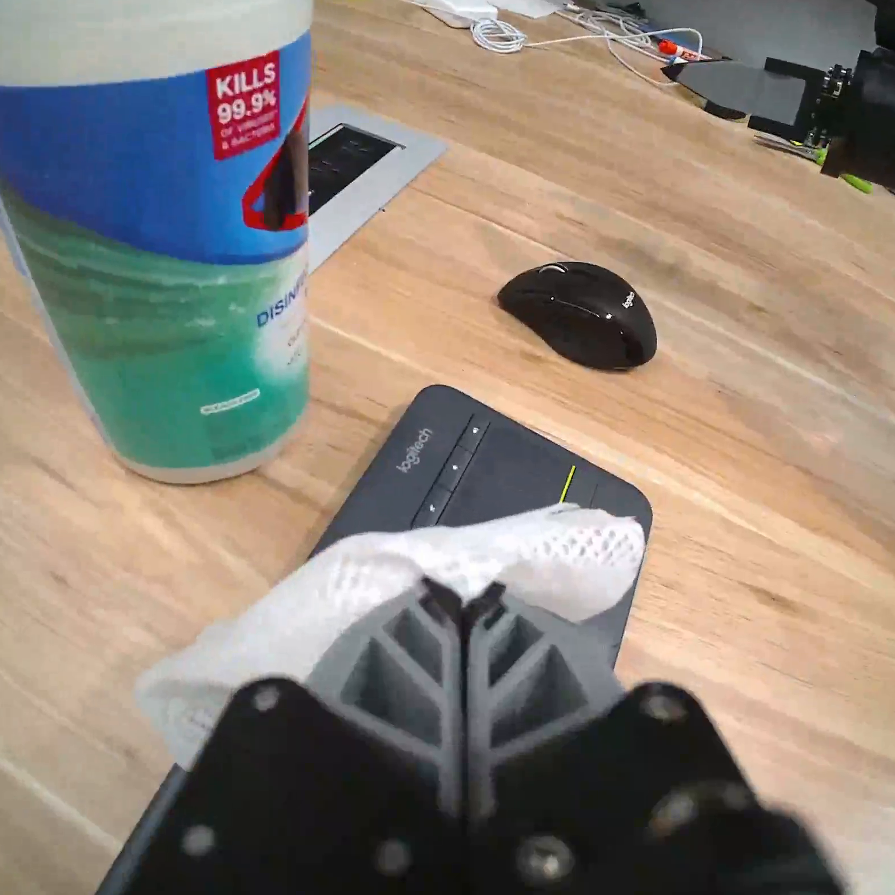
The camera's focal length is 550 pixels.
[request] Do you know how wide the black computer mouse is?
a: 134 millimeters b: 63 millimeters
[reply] b
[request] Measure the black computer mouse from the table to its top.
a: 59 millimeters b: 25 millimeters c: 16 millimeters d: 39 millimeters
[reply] d
